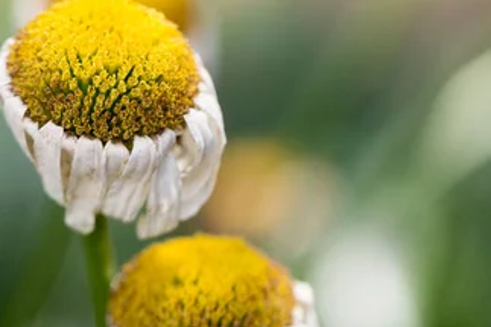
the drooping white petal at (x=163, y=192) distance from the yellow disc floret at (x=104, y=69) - 1.1 centimeters
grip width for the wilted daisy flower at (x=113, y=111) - 1.8 centimeters
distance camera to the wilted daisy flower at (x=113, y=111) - 13.9 centimeters
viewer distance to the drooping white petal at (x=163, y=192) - 14.3 centimeters
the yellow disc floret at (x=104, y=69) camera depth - 14.0 centimeters
